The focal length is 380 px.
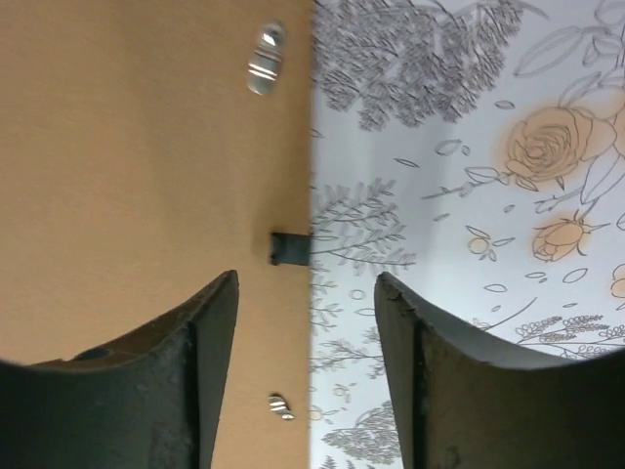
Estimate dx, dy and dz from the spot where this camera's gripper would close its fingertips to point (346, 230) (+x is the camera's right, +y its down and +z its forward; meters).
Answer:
(0.017, -0.020, 0.008)

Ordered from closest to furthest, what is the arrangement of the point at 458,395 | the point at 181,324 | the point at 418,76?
the point at 458,395 → the point at 181,324 → the point at 418,76

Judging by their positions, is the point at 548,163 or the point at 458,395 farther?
the point at 548,163

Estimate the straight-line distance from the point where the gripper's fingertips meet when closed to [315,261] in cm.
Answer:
1.9

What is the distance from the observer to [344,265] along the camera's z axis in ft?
0.55

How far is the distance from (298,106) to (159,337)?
90 mm

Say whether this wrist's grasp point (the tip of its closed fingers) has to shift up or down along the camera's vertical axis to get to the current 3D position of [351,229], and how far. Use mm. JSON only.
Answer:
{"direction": "up", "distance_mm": 20}

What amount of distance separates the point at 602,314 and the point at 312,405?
14.8 centimetres

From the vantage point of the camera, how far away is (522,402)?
0.05 meters

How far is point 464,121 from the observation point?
13.2 cm

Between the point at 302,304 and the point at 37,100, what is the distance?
0.445ft

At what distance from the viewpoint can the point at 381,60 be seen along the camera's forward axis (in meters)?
0.13

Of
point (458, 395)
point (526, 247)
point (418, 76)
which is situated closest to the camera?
point (458, 395)

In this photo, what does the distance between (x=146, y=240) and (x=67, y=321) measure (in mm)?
78

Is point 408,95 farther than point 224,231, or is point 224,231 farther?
point 224,231

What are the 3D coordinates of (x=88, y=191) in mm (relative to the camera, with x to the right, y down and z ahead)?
(-95, -19, 162)

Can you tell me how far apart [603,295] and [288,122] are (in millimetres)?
149

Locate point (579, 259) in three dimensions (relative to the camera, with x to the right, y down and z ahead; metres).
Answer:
(0.108, 0.009, 0.153)

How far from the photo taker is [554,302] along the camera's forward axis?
0.538 feet

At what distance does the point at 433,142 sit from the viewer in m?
0.14

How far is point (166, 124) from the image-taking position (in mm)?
144

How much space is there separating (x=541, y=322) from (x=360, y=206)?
0.10 metres

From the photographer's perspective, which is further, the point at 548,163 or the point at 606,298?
the point at 606,298

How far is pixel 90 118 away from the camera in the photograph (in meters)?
0.15

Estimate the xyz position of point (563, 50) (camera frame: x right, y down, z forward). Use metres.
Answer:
(0.079, -0.058, 0.118)

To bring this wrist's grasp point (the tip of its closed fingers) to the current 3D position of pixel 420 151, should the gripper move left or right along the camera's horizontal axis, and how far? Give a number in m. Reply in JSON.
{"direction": "right", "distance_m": 0.042}

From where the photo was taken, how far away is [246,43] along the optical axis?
5.03 inches
